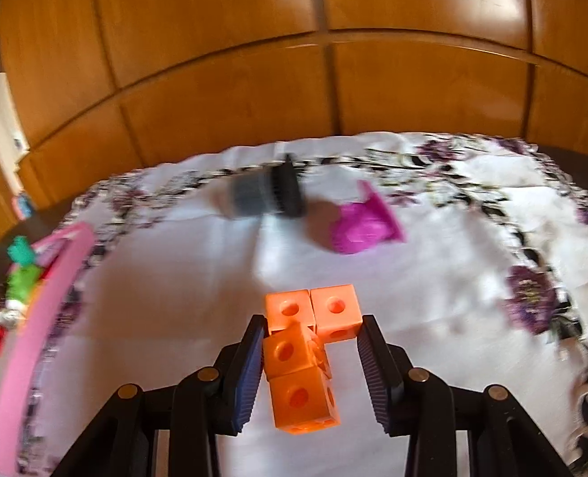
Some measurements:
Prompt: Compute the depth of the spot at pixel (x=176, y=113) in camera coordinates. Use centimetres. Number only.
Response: 42.4

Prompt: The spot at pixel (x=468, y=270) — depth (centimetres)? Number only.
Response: 16.9

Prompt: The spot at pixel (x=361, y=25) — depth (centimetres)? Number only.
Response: 31.4

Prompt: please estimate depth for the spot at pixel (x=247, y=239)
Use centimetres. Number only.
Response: 23.1

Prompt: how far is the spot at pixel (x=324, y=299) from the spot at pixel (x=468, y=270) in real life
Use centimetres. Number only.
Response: 12.6

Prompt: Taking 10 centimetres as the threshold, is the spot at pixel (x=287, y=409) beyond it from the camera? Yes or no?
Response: no

